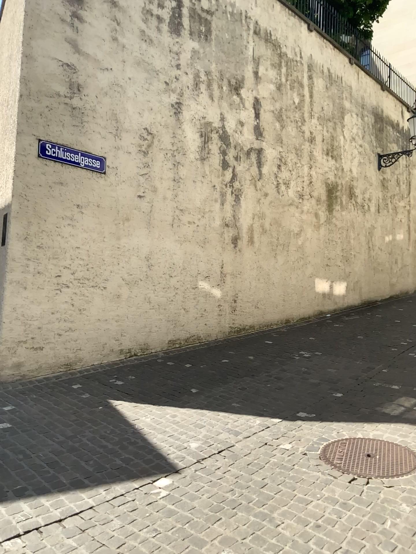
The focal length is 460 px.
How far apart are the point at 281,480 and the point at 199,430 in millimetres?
1080

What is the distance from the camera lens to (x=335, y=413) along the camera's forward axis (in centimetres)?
448

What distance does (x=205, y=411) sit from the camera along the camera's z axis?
455cm

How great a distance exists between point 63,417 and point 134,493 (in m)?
1.41

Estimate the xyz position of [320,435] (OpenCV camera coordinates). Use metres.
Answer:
(0.96, 1.37, 3.97)

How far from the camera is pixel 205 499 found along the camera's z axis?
2879mm

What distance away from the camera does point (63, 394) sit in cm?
472

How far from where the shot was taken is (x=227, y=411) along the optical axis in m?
4.58

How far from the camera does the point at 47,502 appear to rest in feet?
9.30

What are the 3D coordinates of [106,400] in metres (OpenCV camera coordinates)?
(-1.02, 1.24, 4.58)

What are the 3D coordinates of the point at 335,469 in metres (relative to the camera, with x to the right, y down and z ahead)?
(0.91, 1.39, 3.30)

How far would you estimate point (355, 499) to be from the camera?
291 cm

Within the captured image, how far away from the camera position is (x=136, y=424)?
4.08 metres

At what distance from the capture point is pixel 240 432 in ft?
13.2
